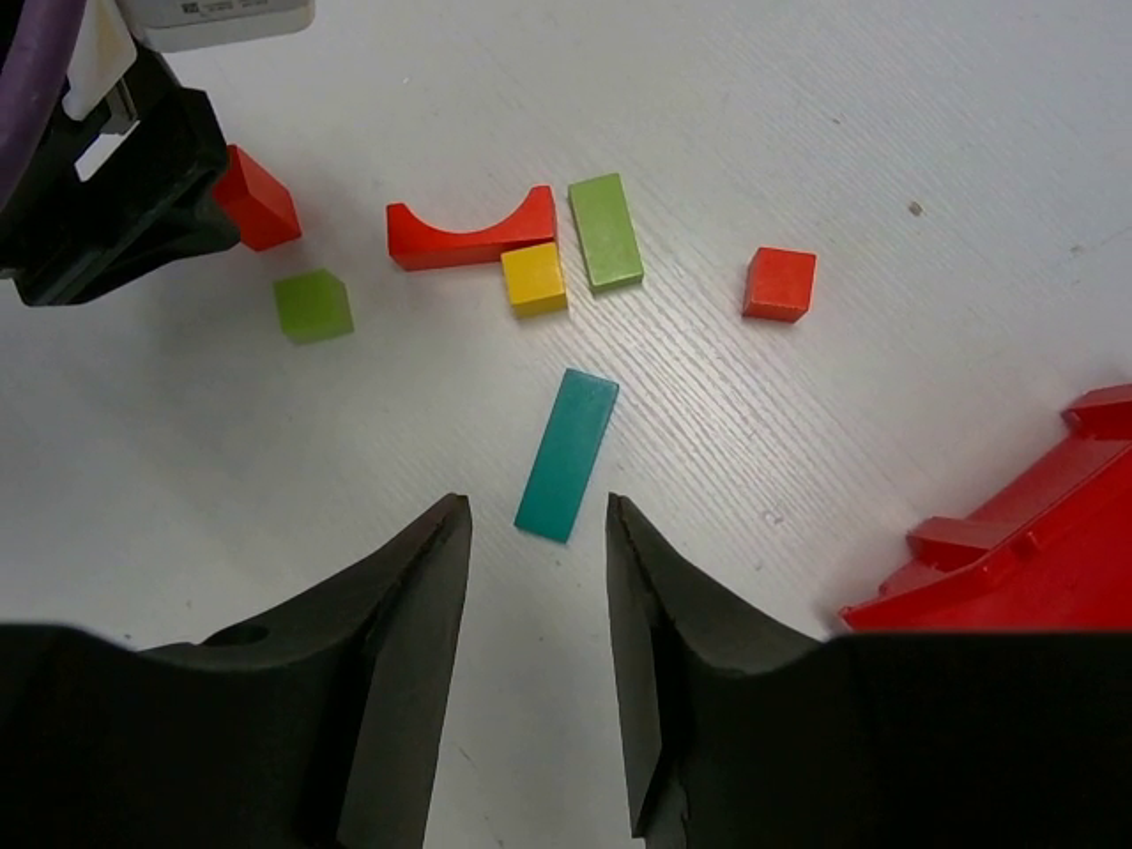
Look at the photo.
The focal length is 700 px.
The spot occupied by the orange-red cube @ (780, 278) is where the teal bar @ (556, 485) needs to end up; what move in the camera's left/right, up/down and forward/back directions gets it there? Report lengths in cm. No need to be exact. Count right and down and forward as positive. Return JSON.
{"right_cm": 10, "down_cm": -9, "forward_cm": -2}
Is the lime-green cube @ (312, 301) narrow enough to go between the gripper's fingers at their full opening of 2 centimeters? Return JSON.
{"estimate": false}
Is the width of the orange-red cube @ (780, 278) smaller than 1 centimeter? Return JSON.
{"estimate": false}
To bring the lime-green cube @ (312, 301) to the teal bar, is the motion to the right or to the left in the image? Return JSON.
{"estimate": "right"}
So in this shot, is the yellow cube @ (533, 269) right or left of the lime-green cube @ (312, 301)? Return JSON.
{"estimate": "right"}
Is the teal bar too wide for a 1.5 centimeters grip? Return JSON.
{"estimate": true}
